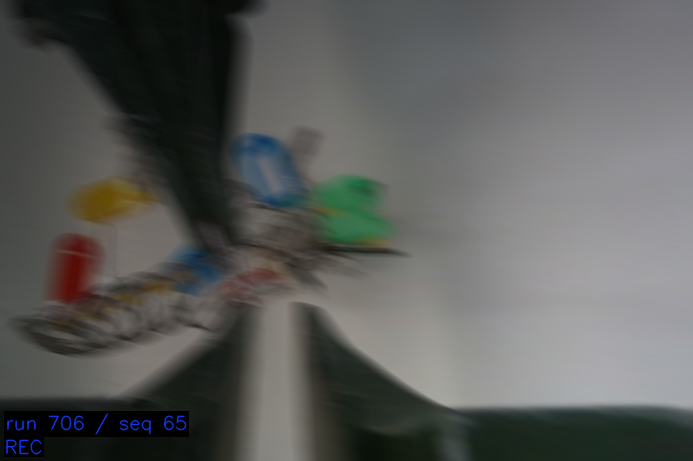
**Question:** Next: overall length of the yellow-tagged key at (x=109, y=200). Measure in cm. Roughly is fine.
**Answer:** 4

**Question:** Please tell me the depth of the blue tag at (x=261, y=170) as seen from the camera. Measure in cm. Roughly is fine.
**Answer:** 27

